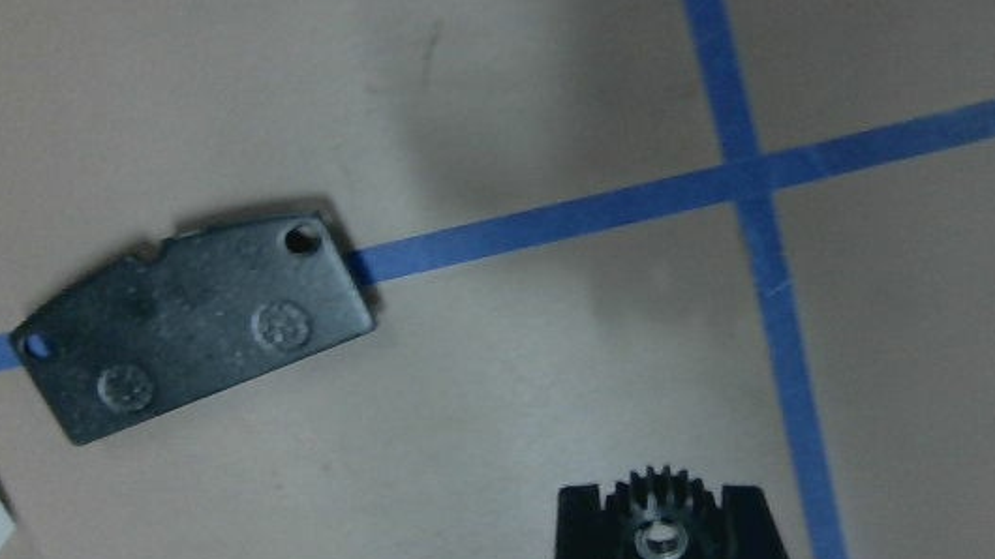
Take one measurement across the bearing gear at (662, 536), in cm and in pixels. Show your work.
Real size ≈ 1.9 cm
Edge pixels: (609, 536), (721, 536)
Apparent size = 721 - 609 = 112 px
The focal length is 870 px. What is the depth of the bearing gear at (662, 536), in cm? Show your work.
Distance from the camera = focal length × real size / apparent size = 870 × 1.9 / 112 = 14.8 cm
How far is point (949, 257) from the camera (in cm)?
22.8
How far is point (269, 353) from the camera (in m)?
0.21
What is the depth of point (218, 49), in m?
0.20
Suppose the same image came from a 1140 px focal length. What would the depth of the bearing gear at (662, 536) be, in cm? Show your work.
Distance from the camera = focal length × real size / apparent size = 1140 × 1.9 / 112 = 19.3 cm
